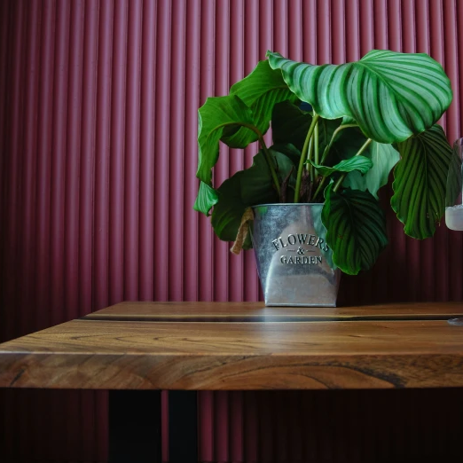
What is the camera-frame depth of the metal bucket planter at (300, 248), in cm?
90.3
